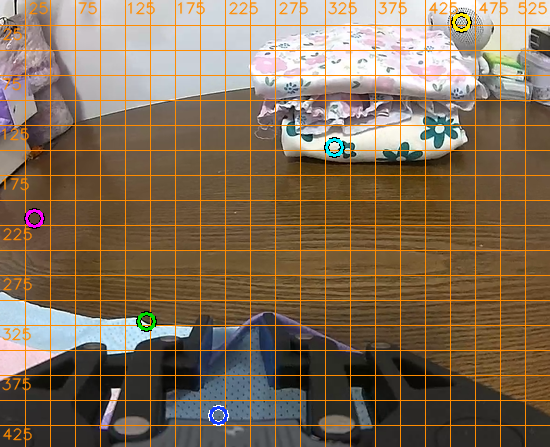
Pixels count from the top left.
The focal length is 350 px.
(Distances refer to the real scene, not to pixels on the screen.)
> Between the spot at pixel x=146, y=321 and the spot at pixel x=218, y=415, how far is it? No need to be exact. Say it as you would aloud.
Eight centimetres.
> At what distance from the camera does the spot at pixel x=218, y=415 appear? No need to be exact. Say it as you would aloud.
Thirteen centimetres.
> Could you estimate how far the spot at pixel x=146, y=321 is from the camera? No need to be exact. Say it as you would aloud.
Nineteen centimetres.
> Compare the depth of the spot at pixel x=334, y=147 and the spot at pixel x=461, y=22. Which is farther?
The spot at pixel x=461, y=22.
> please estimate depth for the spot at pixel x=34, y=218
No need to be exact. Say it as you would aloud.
Thirty-one centimetres.
